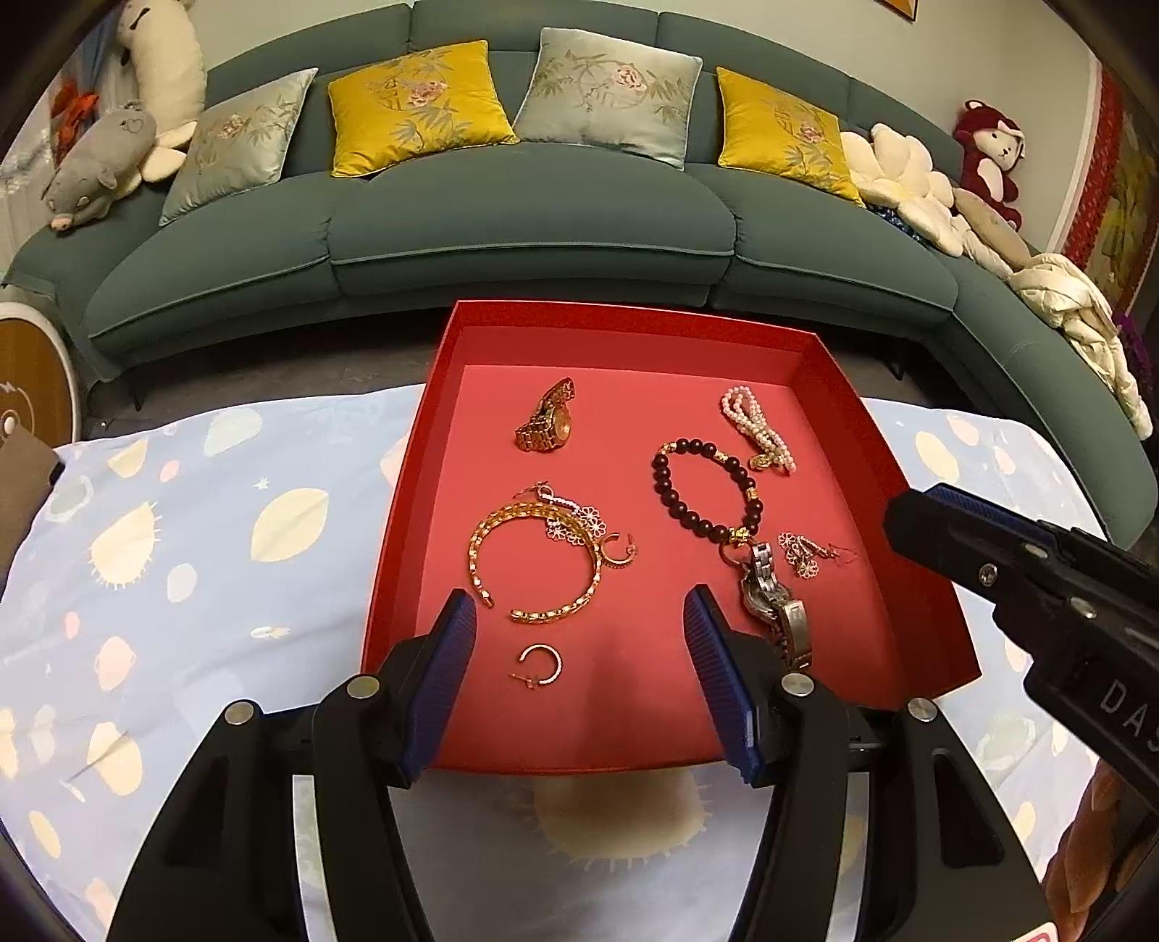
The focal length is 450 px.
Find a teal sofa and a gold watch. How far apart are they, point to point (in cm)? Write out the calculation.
Teal sofa: pixel (521, 217), depth ≈ 61.3 cm
Gold watch: pixel (548, 425), depth ≈ 23.4 cm
Difference in the image plane ≈ 40.0 cm
Depth difference = 61.3 − 23.4 = 37.9 cm
Total distance = √(difference in the image plane² + depth difference²) = √(40.0² + 37.9²) = 55.1 cm
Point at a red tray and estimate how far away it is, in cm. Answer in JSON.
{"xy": [411, 465], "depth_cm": 17.4}
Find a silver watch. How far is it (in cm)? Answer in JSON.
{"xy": [779, 609], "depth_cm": 17.6}
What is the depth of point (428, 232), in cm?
59.6
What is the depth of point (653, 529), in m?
0.217
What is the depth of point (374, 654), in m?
0.125
